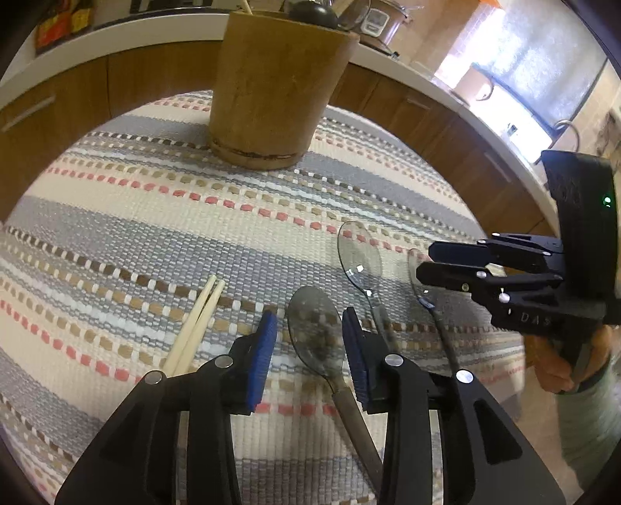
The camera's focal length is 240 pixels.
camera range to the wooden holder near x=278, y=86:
12.2 cm.
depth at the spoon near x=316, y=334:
13.7 cm.
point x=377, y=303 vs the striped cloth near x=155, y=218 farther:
Point x=377, y=303.
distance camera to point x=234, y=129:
15.2 cm.
